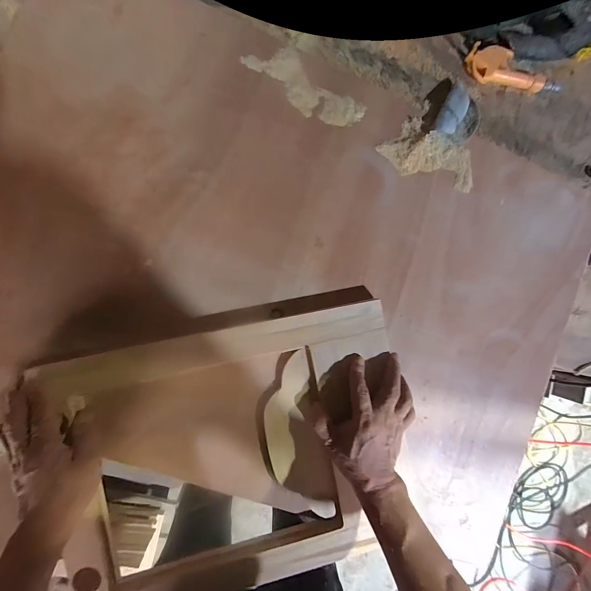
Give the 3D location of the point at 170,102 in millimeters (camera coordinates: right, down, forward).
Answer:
(-174, -267, 372)

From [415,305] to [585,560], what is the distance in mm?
2067

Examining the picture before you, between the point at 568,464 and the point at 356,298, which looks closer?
the point at 356,298

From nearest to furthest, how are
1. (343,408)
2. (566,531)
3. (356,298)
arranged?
(343,408), (356,298), (566,531)

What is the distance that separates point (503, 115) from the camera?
451mm

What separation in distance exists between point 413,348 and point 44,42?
651 millimetres

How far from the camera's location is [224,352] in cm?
37.2

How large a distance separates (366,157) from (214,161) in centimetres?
22.3

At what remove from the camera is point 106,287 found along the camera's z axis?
0.369 m

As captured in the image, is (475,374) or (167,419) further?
(475,374)

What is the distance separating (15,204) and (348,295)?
0.462m

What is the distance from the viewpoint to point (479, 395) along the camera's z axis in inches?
17.08

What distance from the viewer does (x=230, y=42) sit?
387 mm

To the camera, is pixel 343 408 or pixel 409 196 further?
pixel 409 196

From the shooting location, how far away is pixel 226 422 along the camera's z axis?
0.382 meters

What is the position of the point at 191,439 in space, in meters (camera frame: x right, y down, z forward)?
(-0.146, 0.204, 0.379)

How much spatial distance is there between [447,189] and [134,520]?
1.316 metres

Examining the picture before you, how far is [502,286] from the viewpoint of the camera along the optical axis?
426 mm

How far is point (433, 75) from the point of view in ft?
1.436

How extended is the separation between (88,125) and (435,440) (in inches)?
26.74

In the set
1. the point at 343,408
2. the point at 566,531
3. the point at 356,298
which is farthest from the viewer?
the point at 566,531

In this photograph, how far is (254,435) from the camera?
387 millimetres

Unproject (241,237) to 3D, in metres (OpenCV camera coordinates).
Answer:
(-0.078, -0.083, 0.388)
